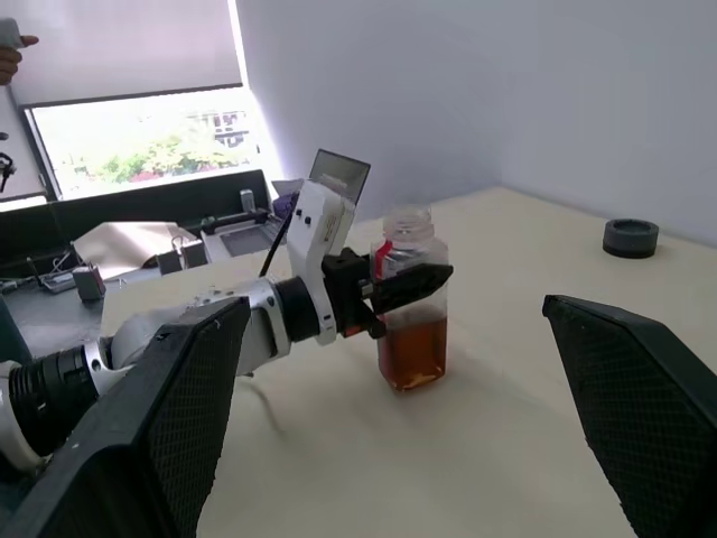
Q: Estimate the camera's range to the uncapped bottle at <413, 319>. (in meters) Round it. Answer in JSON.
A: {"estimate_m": 0.34}
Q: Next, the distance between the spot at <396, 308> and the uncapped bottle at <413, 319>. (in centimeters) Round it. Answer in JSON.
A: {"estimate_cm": 2}
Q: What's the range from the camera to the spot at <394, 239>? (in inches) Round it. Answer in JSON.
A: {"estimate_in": 13}
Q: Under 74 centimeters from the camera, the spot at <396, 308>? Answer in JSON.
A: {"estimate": true}
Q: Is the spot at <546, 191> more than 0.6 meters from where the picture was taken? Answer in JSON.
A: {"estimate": true}
